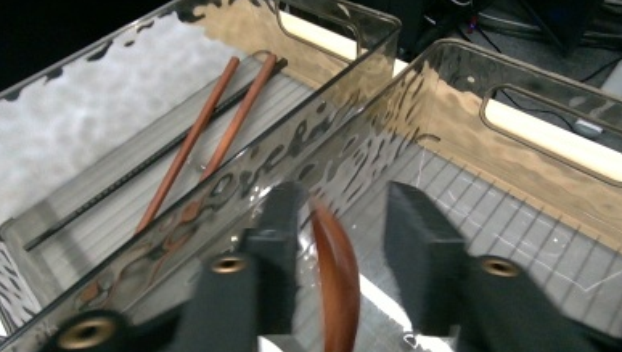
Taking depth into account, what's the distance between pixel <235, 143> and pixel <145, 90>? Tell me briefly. roughly 8.4 cm
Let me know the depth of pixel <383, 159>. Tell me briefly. Estimated at 22.7 cm.
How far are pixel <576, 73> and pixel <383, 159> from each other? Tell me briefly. Best guess: 136.0 cm.
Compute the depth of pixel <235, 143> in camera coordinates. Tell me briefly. Close to 26.6 cm.
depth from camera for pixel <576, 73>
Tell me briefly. That's 121.3 cm.
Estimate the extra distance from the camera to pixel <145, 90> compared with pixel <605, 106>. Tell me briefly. Around 11.2 cm, I think.
